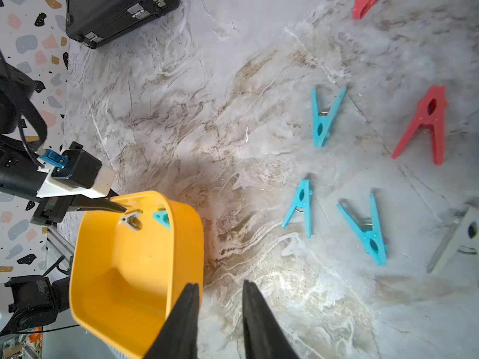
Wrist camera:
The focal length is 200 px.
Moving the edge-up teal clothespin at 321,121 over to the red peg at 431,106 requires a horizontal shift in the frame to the right.
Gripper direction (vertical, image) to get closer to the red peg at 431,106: up.
